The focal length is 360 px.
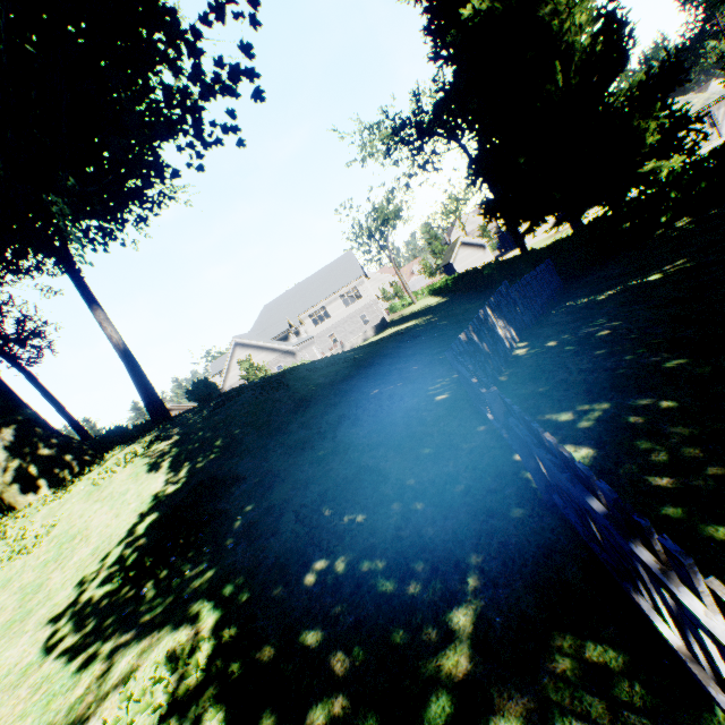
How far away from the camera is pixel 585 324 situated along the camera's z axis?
792 centimetres

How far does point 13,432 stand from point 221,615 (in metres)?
13.4

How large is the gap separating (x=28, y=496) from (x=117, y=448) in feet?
9.10

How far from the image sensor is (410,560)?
3633mm

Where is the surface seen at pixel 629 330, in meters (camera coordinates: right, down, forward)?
(4.76, -0.58, 6.47)

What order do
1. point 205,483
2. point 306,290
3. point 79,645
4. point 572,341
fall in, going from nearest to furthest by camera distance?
point 79,645 → point 572,341 → point 205,483 → point 306,290

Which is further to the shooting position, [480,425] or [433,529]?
[480,425]

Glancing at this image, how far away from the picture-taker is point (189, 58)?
11258 mm

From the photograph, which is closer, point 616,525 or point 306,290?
point 616,525

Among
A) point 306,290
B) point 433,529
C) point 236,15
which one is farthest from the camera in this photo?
point 306,290

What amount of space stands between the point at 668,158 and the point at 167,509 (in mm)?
27822

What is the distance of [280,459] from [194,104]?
11.9m

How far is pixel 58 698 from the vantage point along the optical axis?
3988 mm

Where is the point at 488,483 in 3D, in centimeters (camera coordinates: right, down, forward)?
(144, 138, 414)

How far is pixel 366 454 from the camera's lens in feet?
20.2

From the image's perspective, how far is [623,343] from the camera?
600 cm

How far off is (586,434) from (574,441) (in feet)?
0.51

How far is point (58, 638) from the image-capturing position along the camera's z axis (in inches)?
208

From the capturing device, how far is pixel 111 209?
15.4m

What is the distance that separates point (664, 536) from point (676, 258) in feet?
43.9

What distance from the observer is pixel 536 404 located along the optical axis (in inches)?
208

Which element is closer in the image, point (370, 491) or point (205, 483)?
point (370, 491)

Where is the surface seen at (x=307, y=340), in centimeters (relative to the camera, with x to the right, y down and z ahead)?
(-685, -275, 4519)
